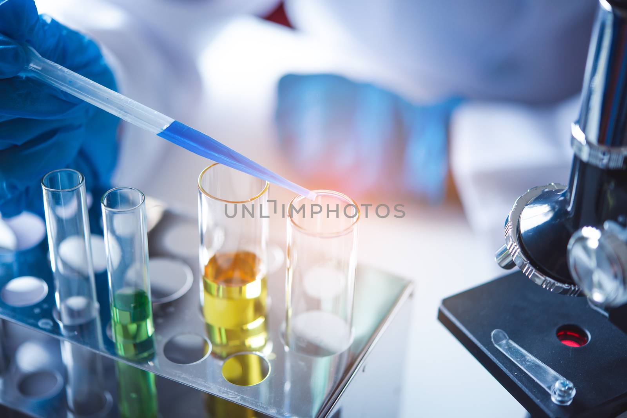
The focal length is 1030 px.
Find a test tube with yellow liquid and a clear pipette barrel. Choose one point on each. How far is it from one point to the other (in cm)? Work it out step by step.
Test tube with yellow liquid: at (234, 258), depth ≈ 37.2 cm
Clear pipette barrel: at (149, 119), depth ≈ 34.3 cm
Difference in the image plane ≈ 5.4 cm
Depth difference = 37.2 - 34.3 = 2.9 cm
Straight-line distance = sqrt(difference in the image plane^2 + depth difference^2) = sqrt(5.4^2 + 2.9^2) = 6.1 cm
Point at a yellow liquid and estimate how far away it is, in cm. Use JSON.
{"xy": [235, 302], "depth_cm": 36.1}
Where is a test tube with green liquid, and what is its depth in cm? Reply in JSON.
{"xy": [128, 272], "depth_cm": 35.0}
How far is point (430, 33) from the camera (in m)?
0.533
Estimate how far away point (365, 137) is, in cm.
54.4
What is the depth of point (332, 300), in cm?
36.0
